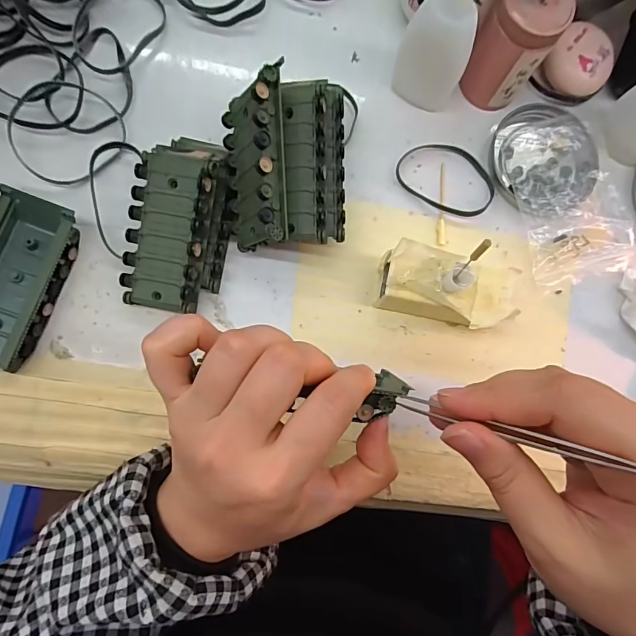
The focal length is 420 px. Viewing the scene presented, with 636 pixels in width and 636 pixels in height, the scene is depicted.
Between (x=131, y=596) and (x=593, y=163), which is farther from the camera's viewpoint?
(x=593, y=163)

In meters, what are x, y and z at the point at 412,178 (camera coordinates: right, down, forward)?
(0.068, -0.095, 0.303)

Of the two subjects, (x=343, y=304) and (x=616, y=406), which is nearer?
(x=616, y=406)

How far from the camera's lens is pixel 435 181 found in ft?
0.995

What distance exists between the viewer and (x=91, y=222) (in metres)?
0.268

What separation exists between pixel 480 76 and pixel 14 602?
17.14 inches

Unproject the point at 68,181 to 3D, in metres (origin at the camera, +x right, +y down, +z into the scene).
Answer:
(-0.154, -0.083, 0.282)

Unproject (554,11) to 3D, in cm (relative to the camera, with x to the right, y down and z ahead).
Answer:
(14.0, -17.7, 26.1)

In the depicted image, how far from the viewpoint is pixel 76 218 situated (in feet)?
0.863

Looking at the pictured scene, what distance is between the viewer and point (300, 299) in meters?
0.280

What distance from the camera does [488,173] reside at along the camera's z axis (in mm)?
306

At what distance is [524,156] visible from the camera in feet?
1.006

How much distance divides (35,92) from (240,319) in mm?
182

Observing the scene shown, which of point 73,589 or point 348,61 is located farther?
point 348,61

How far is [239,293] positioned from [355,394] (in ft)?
0.462

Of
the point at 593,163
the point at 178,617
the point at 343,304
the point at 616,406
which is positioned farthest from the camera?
the point at 593,163

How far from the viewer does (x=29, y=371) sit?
0.842 ft

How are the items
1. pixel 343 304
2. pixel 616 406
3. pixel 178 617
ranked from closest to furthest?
pixel 616 406
pixel 178 617
pixel 343 304

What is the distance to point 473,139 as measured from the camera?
1.021ft

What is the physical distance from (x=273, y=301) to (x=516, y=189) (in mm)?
189

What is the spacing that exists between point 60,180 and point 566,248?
1.104ft

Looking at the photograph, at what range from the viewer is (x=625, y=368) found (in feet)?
0.932

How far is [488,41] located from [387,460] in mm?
275
